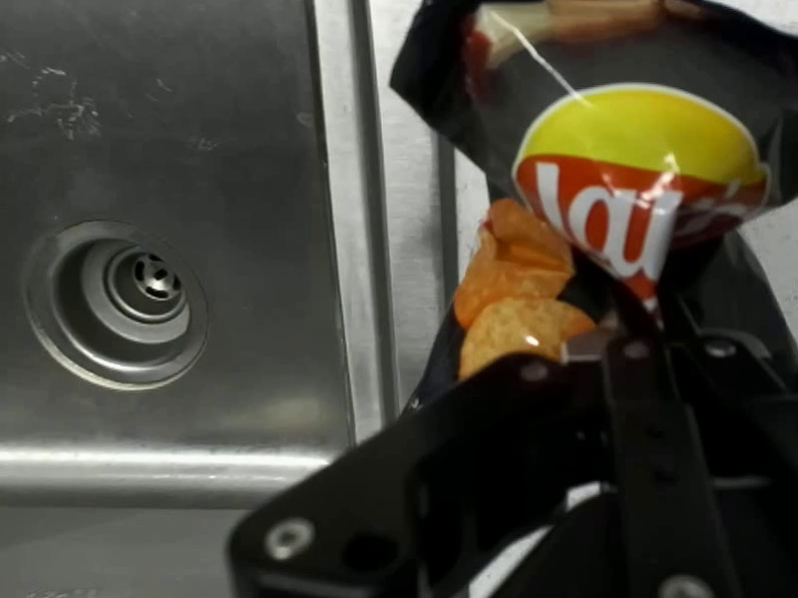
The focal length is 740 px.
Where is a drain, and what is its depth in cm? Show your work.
Location: (116, 308)
Endpoints: (26, 305), (205, 305)
Size in pixels = 205 - 26 = 179 px
Physical size ≈ 11.5 cm
Depth = focal length * physical size / size in pixels = 740 * 11.5 / 179 = 47.5 cm
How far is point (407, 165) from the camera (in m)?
0.287
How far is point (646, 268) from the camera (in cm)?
13.4
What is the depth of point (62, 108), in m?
0.420
